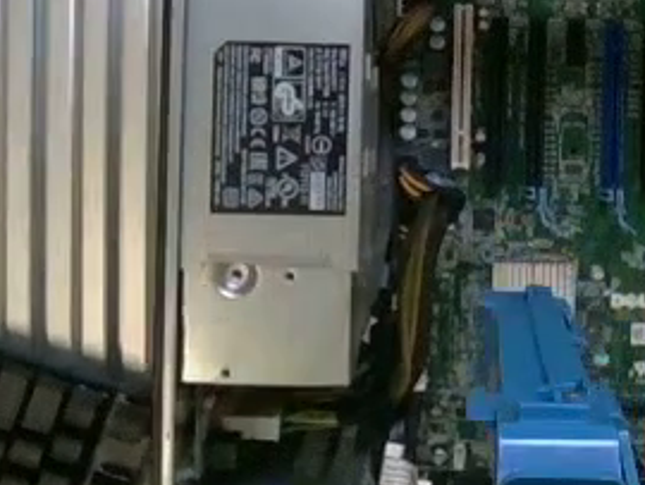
Taking depth into account, what's the distance between the surface at (x=17, y=373) and the surface at (x=555, y=211) (millimeters)? Roughly is fine. Answer in a sentence.
The vector from the surface at (x=17, y=373) to the surface at (x=555, y=211) has a length of 287 mm.
From the camera, how far is the surface at (x=581, y=130) (millimeters)? Roughly is fine. Answer in a sentence.
The surface at (x=581, y=130) has a depth from the camera of 485 mm.
What's the camera depth reading for the surface at (x=541, y=213) (millimeters)? Roughly is fine. Answer in a sentence.
From the look of it, the surface at (x=541, y=213) is 491 mm from the camera.
In this picture, how far from the camera is the surface at (x=345, y=230) (millimeters)? Roughly is fine. Answer in a sentence.
The distance between the lens and the surface at (x=345, y=230) is 357 mm.
Tell me the distance from the viewpoint to the surface at (x=555, y=211). Report lengths in millimeters. Roughly is fine. Answer in a sentence.
The distance between the camera and the surface at (x=555, y=211) comes out to 491 mm.
i need the depth for the surface at (x=572, y=156)
Report lengths in millimeters. Roughly is fine. Answer in a sentence.
The photo places the surface at (x=572, y=156) at a depth of 487 mm.
the depth at the surface at (x=17, y=373) (millimeters)? Roughly is fine. Answer in a sentence.
From the look of it, the surface at (x=17, y=373) is 513 mm from the camera.
Determine the distance from the surface at (x=345, y=230) to the surface at (x=369, y=37). Report lengths in millimeters. Roughly is fine. Answer in a sentence.
The vector from the surface at (x=345, y=230) to the surface at (x=369, y=37) has a length of 75 mm.
